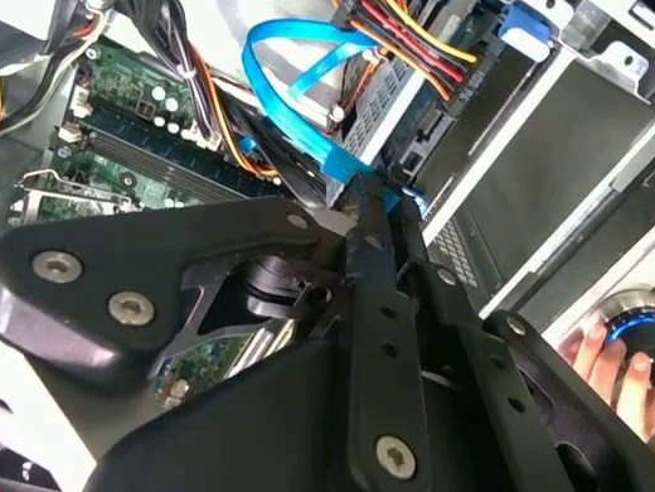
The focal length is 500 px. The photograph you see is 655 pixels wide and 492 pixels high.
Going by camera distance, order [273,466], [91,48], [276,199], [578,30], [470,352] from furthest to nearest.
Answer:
[91,48] → [578,30] → [276,199] → [470,352] → [273,466]

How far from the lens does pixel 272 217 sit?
0.352ft

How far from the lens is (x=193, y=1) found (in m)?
0.302

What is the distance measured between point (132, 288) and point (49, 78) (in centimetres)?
29.2

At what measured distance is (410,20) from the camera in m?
0.161

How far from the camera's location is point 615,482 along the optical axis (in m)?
0.086

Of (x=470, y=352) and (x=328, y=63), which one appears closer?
(x=470, y=352)

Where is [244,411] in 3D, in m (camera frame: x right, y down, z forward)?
(-0.011, 0.022, 0.068)

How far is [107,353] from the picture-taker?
0.065m

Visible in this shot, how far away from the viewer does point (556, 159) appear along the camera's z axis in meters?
0.247

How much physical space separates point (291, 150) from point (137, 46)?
0.398 feet

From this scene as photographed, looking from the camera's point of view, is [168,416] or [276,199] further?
[276,199]

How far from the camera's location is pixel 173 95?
1.027 feet

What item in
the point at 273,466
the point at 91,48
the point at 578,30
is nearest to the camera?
the point at 273,466

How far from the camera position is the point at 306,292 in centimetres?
10.9

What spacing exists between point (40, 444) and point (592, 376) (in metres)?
0.441

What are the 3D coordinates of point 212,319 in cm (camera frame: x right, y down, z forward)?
(-2.3, 1.5, 10.2)

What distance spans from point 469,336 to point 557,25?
12.0 centimetres

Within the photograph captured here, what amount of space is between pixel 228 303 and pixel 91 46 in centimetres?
26.1

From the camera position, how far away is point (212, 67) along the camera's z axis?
1.063ft

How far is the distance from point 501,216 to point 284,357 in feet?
0.747

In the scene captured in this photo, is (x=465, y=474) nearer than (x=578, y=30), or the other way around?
(x=465, y=474)

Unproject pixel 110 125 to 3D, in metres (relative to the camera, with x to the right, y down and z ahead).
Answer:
(-0.130, -0.072, 0.302)
